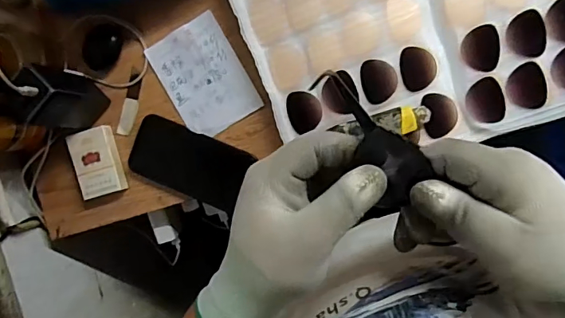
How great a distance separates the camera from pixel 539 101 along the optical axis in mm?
521

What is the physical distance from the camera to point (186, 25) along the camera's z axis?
0.582 meters

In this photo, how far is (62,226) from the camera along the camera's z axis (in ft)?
2.094

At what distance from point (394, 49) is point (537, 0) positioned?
0.161 metres

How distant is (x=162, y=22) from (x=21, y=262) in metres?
0.371

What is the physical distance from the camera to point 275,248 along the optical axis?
26.3 centimetres

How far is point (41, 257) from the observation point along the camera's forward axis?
62.5 cm

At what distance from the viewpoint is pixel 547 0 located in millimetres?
513

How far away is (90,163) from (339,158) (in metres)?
0.444

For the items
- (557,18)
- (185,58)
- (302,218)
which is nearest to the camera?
(302,218)

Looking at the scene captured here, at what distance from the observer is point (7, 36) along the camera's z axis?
0.566 meters

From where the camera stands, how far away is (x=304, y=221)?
0.261m

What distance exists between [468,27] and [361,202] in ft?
1.179

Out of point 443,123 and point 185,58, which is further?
point 185,58

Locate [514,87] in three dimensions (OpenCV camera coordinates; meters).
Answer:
(0.263, -0.081, 0.522)

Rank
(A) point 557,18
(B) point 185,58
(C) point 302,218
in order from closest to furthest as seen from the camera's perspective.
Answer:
1. (C) point 302,218
2. (A) point 557,18
3. (B) point 185,58

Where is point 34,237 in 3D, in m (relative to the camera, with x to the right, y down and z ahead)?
(-0.352, 0.111, 0.622)

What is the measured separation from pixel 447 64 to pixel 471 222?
0.325m

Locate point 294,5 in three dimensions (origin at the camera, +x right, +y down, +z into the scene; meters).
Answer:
(0.013, -0.182, 0.543)

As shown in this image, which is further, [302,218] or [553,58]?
[553,58]

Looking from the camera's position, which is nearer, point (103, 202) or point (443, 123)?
point (443, 123)

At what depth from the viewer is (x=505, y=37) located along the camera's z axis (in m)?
0.520

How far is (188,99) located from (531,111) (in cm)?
41.5
